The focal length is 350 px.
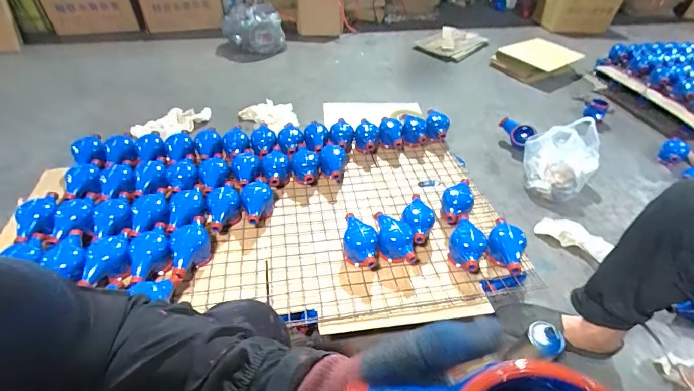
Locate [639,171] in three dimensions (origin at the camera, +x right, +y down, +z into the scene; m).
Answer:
(1.103, -0.092, 1.315)

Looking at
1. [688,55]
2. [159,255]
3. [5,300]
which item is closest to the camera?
[5,300]

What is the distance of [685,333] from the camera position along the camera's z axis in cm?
88.3

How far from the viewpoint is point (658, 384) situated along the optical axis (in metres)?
0.786

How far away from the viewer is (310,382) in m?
0.227

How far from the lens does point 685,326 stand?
907 millimetres

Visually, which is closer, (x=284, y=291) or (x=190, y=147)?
(x=284, y=291)

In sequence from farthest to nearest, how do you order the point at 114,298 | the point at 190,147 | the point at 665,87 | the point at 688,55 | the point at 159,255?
the point at 688,55, the point at 665,87, the point at 190,147, the point at 159,255, the point at 114,298

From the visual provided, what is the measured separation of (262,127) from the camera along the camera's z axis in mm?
1095

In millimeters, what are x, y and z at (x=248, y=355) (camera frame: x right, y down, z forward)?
(-71, 114, 248)

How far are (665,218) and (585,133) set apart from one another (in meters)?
0.780

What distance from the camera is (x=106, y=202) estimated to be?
88.6cm

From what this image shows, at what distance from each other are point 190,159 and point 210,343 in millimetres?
881

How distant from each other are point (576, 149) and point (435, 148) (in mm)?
462

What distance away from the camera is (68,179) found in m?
0.949

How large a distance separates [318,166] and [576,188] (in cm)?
88.2

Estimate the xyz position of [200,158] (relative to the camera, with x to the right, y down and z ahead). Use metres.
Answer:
(-0.460, -0.116, 1.081)

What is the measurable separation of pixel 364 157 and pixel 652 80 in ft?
4.725

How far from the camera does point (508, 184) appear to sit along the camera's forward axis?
127.2 centimetres

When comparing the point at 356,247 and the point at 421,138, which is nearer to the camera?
the point at 356,247

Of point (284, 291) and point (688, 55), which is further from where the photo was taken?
point (688, 55)

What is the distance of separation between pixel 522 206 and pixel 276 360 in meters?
1.127

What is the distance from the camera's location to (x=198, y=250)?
81.8cm
